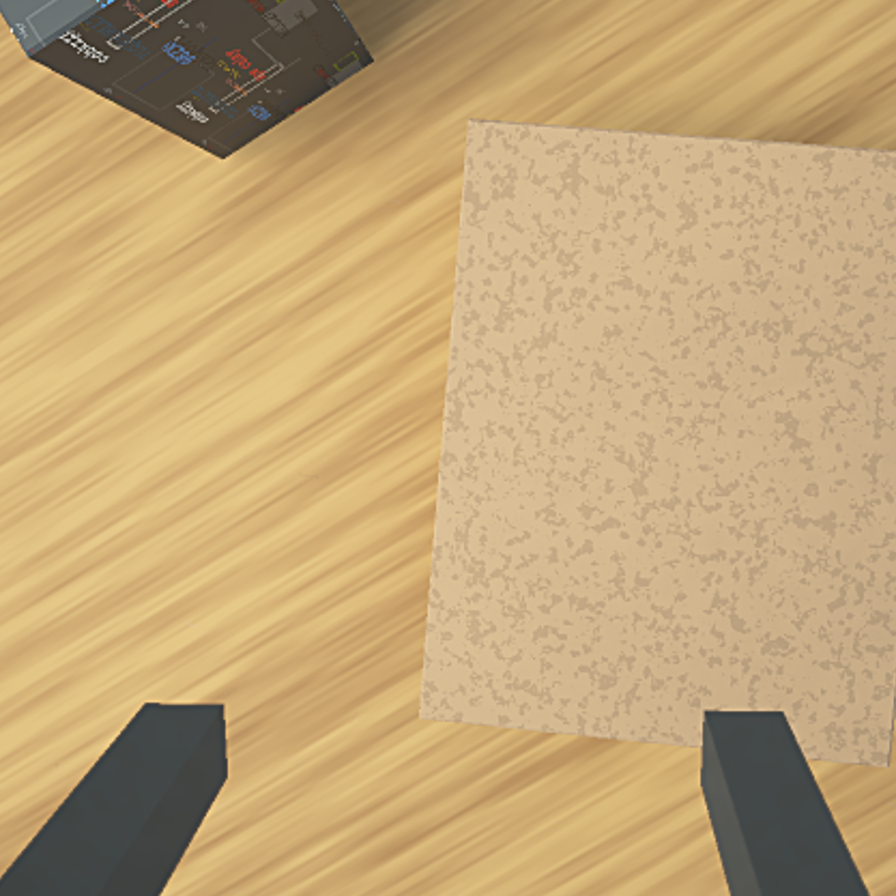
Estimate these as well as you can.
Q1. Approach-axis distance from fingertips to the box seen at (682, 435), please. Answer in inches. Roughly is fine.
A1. 4 inches

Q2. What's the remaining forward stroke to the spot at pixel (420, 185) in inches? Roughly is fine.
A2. 7 inches

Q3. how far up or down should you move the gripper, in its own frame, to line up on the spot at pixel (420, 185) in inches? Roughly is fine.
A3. 3 inches up

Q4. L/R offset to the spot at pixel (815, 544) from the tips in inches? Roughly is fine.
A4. 3 inches right

